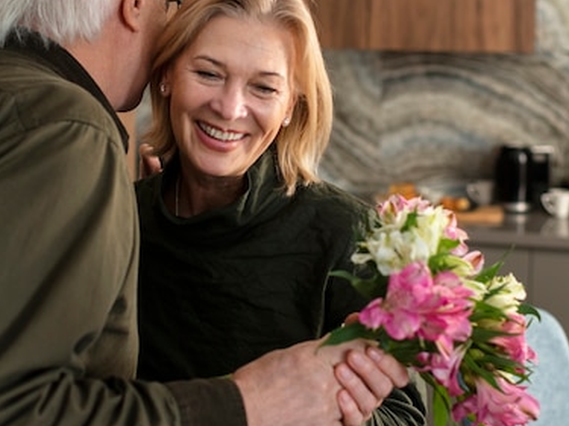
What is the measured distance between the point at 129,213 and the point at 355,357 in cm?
36

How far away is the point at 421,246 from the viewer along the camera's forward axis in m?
1.56

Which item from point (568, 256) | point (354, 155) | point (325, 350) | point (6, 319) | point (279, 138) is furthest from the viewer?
point (354, 155)

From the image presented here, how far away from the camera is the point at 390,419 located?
1956 mm

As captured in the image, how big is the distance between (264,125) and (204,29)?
0.56 ft

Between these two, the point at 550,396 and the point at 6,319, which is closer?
the point at 6,319

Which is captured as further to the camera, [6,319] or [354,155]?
[354,155]

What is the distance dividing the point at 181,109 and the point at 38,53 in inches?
15.1

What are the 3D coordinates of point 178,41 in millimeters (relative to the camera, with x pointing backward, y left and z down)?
(-1914, 158, -256)

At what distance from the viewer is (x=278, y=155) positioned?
2047 millimetres

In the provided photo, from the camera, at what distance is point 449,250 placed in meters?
1.60

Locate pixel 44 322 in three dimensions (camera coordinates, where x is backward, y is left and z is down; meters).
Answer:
(-1.32, 0.25, 0.11)

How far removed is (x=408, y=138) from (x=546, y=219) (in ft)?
2.34

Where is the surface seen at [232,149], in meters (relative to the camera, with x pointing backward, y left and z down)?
(-1.96, 0.08, -0.10)

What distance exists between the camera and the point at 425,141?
17.1ft

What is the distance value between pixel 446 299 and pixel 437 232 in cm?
10

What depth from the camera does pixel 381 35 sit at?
4.83 metres

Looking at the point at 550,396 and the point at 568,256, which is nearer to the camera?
the point at 550,396

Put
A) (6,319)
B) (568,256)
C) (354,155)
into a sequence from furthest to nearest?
(354,155), (568,256), (6,319)

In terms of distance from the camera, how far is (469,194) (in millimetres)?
5043

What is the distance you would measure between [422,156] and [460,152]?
0.16 m

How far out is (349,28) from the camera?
484 cm

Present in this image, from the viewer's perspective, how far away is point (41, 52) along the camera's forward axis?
162 centimetres
